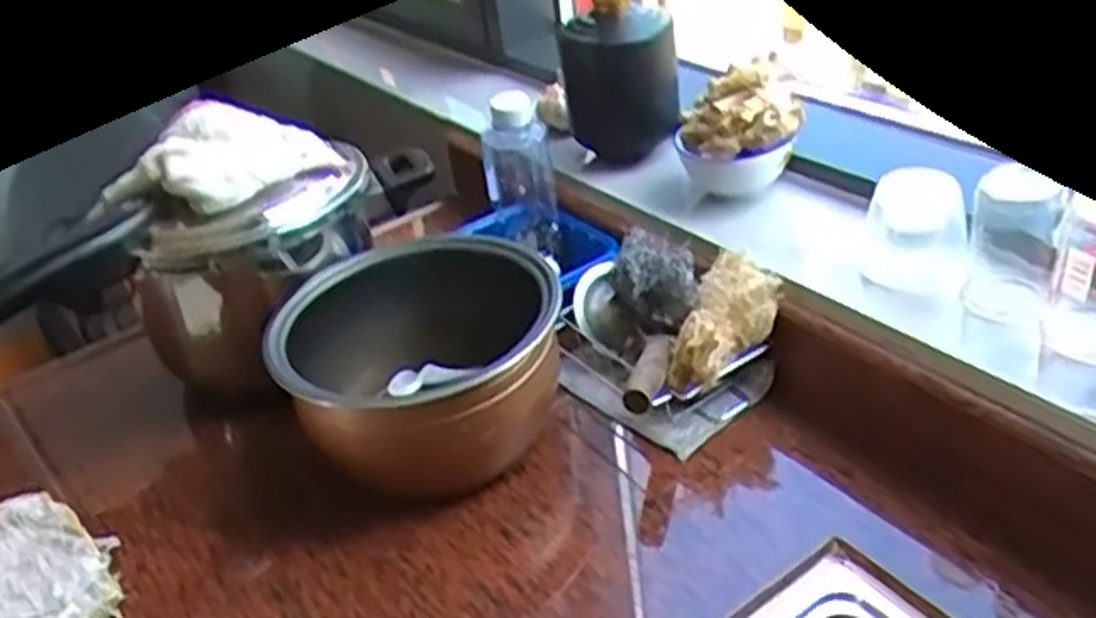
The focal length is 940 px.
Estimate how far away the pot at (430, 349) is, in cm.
68.5
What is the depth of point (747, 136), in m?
0.718
